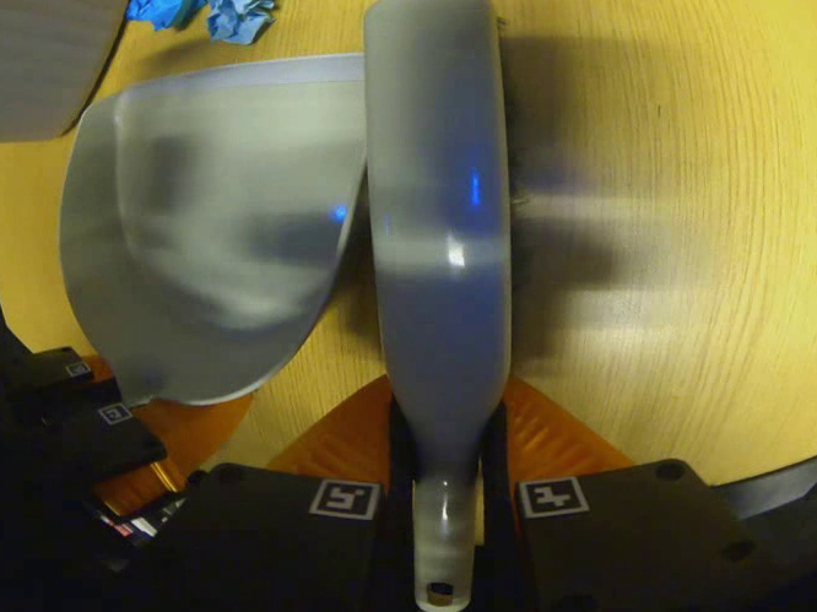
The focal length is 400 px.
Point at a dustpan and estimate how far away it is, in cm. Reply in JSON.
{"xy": [203, 229], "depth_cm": 19.0}
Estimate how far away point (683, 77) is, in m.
0.12
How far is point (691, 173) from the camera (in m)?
0.12
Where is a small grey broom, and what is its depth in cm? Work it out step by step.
Pixel: (436, 216)
Opposite edges: (379, 302), (509, 296)
Apparent size = √((509 - 379)² + (302 - 296)²) = 130 px
Physical size ≈ 3.2 cm
Depth = focal length · physical size / apparent size = 400 · 3.2 / 130 = 9.8 cm
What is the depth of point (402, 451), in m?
0.09
